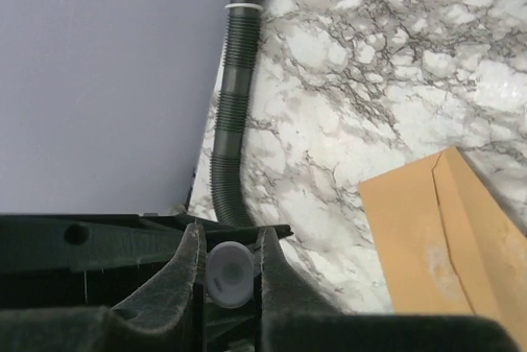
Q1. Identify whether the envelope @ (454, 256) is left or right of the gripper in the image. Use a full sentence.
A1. Relative to the gripper, the envelope @ (454, 256) is on the right.

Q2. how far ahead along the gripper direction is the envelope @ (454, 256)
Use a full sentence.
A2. Ignoring sideways offset, the envelope @ (454, 256) is ahead of the fingertips along the approach axis by 12.4 cm.

